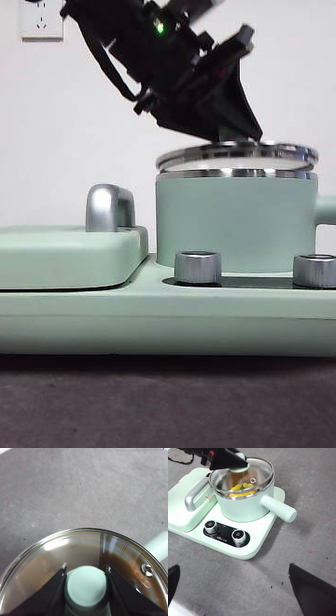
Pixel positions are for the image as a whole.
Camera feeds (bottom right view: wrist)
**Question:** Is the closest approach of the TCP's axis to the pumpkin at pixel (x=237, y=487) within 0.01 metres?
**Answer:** no

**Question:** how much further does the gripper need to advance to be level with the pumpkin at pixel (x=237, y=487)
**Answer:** 11.5 inches from the fingertips.

